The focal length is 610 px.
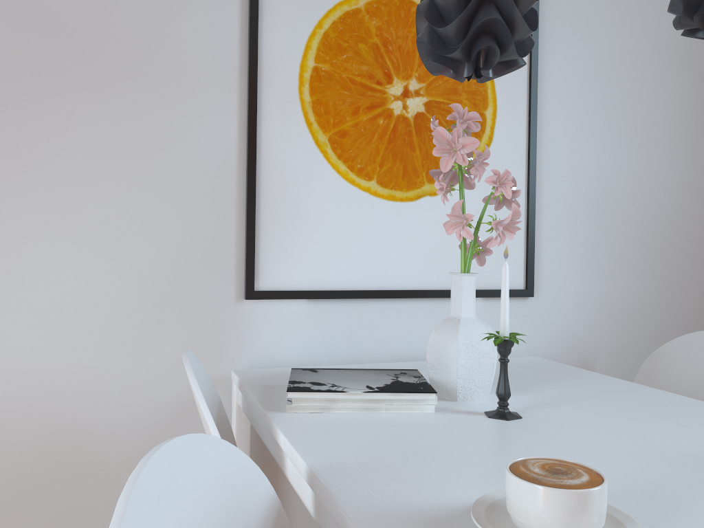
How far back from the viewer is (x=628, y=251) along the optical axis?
5.91 feet

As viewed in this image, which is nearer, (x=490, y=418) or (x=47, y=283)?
(x=490, y=418)

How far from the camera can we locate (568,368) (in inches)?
59.1

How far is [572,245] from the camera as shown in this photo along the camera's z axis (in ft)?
5.71

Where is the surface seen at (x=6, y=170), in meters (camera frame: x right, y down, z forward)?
(-0.69, -0.18, 1.29)

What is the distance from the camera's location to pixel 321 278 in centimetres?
150

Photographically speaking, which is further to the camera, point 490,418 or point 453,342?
point 453,342

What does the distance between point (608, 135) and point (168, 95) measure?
48.8 inches

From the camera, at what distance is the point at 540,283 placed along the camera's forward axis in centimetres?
171

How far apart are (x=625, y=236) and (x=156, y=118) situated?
1353 mm

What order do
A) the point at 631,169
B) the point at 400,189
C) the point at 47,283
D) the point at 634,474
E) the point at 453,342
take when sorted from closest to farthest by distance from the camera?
1. the point at 634,474
2. the point at 453,342
3. the point at 47,283
4. the point at 400,189
5. the point at 631,169

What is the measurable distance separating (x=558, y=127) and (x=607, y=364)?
704 mm

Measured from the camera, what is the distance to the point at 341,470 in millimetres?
772

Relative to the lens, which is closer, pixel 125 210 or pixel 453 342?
pixel 453 342

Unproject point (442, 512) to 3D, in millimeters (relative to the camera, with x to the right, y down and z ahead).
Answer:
(116, 273, 652)

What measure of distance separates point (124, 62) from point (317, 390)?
0.86m

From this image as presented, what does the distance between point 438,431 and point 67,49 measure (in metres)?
1.11

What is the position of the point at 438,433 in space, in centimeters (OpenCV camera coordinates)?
(16, 27, 94)

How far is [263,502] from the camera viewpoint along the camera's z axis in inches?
28.1

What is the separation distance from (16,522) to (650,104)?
1991 mm

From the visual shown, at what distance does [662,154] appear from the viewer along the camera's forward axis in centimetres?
184

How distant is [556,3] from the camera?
1714mm

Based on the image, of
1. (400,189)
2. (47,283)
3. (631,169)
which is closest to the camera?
(47,283)
